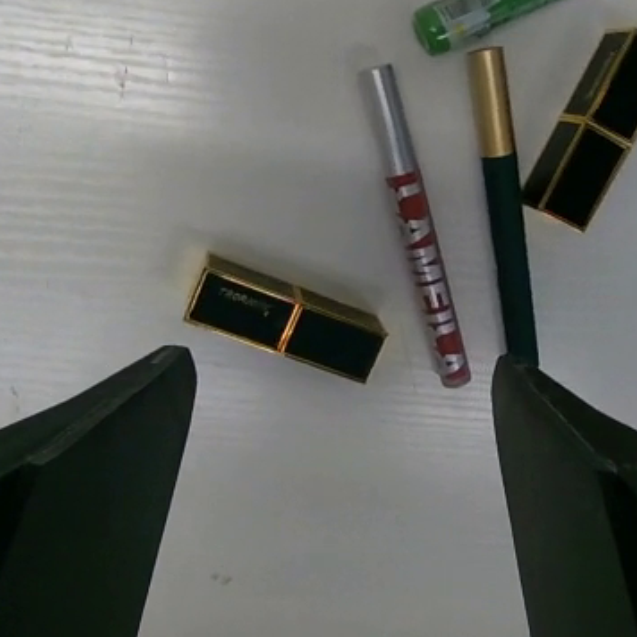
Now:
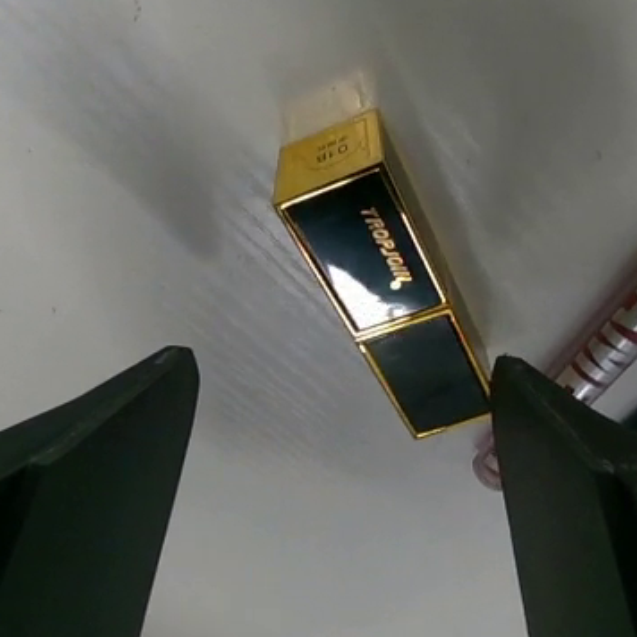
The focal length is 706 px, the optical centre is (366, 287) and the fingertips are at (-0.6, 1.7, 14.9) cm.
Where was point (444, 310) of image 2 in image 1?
[301, 307]
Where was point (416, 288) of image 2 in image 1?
[277, 308]
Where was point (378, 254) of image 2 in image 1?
[244, 306]
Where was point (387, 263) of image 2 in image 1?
[252, 307]
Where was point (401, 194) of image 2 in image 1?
[228, 272]
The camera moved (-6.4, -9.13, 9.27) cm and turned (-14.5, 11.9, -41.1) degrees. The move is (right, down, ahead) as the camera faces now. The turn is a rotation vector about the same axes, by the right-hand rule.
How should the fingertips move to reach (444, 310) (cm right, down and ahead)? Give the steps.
Same point in image 1: (301, 307)
Lens distortion: small
Corrected for the turn = (301, 307) rotated by (14.5, -11.9, 41.1) degrees = (224, 32)
Disparity in y = 32 - 310 = -278 px
Pixels from centre = 32 - 287 = -255 px
Depth = (focal length × move down - pixels from centre × move ahead) / disparity = (706 × (-9.13) - (-255) × 9.27) / (-278) = (-6445.78 - (-2363.85)) / (-278) = -4081.93 / (-278) = 14.7 cm
Right of the camera = (x - centre x) × depth / focal length = (444 - 366) × 14.7 / 706 = 1.6 cm
Down from the camera = (y - centre y) × depth / focal length = (310 - 287) × 14.7 / 706 = 0.5 cm
From the fingertips = (right, down, depth) - fingertips = (1.6, 0.5, 14.7) - (-0.6, 1.7, 14.9) = (2.2, -1.2, -0.2) cm
Is that point where the fingertips would close? maybe
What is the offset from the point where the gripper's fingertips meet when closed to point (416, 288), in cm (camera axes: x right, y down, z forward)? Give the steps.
Same point in image 1: (277, 308)
Lens distortion: small
Corrected for the turn = (277, 308) rotated by (14.5, -11.9, 41.1) degrees = (202, 14)
Disparity in y = 14 - 288 = -274 px
Pixels from centre = 14 - 287 = -273 px
Depth = (focal length × move down - pixels from centre × move ahead) / disparity = (706 × (-9.13) - (-273) × 9.27) / (-274) = (-6445.78 - (-2530.71)) / (-274) = -3915.07 / (-274) = 14.3 cm
Right of the camera = (x - centre x) × depth / focal length = (416 - 366) × 14.3 / 706 = 1.0 cm
Down from the camera = (y - centre y) × depth / focal length = (288 - 287) × 14.3 / 706 = 0.0 cm
From the fingertips = (right, down, depth) - fingertips = (1.0, 0.0, 14.3) - (-0.6, 1.7, 14.9) = (1.6, -1.7, -0.6) cm
Is that point where the fingertips would close? maybe
